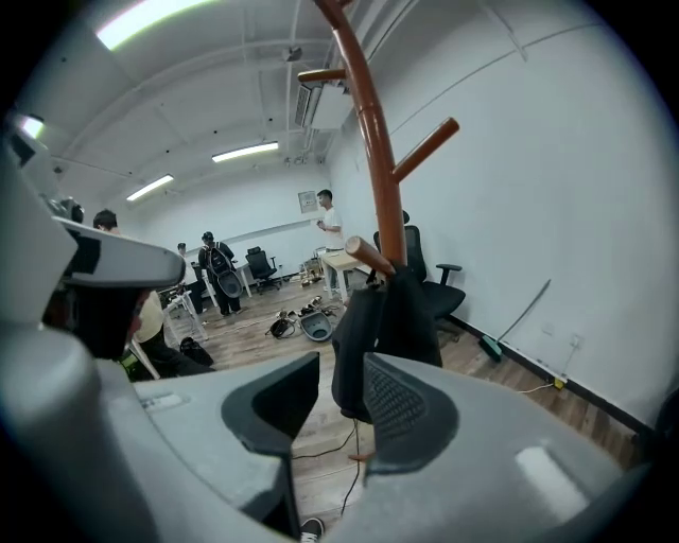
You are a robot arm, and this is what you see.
- Are the camera and the spot at (331, 239) more than 1 m apart? Return a boolean.
- True
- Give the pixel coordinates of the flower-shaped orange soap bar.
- No flower-shaped orange soap bar in view
- From where the camera sits, does the brown wooden coat rack lie nearer than the spot at (407, 206)? Return a boolean.
- True
- What's nearer the camera in this picture, the spot at (383, 212) or the spot at (470, 323)?
- The spot at (383, 212)
